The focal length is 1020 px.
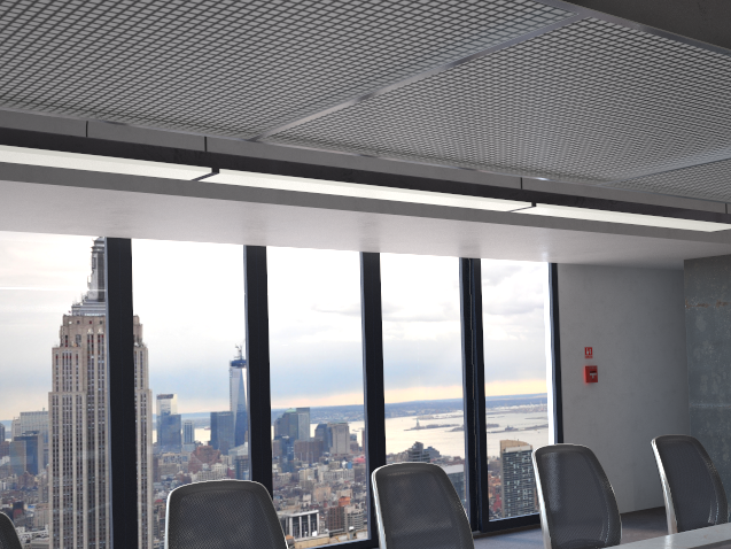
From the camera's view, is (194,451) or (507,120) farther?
(194,451)

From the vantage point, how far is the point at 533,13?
2.15 metres

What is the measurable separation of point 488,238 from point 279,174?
3.39 meters

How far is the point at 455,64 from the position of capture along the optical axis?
2.43 meters

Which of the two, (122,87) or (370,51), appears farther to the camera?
(122,87)

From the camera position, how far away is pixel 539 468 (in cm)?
492

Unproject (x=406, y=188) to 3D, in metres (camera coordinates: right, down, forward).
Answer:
(0.21, -0.43, 5.13)

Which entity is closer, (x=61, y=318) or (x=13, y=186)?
(x=13, y=186)

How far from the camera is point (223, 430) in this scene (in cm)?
777

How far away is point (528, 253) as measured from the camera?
894 centimetres

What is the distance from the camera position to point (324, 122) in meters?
3.04

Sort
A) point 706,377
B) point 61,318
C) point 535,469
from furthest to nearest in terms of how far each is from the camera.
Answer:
point 706,377
point 61,318
point 535,469

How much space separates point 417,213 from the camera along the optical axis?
657cm

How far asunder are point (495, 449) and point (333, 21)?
766cm

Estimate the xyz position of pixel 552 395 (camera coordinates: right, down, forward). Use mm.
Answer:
(1840, 1191, 9941)

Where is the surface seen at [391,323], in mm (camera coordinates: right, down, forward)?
(231, 427, 8870)

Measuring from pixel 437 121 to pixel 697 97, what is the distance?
739 millimetres

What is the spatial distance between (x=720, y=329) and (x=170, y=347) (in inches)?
205

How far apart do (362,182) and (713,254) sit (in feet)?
18.4

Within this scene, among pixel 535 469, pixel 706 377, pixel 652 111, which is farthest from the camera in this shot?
pixel 706 377

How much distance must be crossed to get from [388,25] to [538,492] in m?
3.19

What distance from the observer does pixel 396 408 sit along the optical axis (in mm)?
8817

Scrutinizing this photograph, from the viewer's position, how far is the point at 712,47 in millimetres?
2354
